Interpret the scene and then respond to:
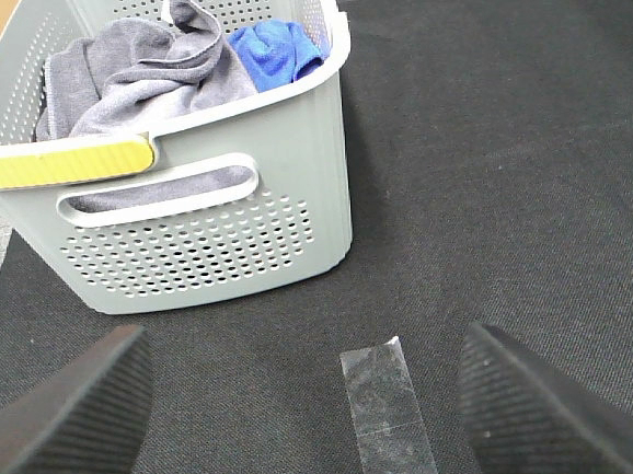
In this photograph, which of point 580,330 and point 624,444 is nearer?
point 624,444

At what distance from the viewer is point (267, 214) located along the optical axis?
0.362 meters

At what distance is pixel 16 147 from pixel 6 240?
26.7 cm

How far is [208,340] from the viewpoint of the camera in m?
0.420

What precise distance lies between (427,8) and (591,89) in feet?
0.773

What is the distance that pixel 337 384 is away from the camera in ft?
1.265

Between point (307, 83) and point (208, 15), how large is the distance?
24.2 centimetres

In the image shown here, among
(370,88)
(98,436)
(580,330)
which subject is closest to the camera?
(98,436)

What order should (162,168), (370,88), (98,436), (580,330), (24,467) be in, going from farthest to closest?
1. (370,88)
2. (580,330)
3. (162,168)
4. (98,436)
5. (24,467)

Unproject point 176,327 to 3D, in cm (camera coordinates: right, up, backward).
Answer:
(-11.1, -7.2, -43.1)

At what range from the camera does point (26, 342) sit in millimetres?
441

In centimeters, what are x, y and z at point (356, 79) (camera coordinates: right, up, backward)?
(4.5, 17.7, -60.4)

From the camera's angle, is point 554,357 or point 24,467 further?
point 554,357

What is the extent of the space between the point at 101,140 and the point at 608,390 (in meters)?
0.346

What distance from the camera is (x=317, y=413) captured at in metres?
0.375

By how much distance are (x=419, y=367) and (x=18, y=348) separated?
31.8cm

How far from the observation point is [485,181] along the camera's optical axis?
0.486m

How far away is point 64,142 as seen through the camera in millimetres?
288

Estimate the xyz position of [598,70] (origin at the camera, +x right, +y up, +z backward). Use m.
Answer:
(0.288, 0.170, -0.559)

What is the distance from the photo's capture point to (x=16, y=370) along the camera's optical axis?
1.397 feet

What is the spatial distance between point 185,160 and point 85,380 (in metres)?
0.231

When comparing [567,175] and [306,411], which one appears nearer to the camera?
[306,411]

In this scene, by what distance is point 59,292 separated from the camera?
0.467m
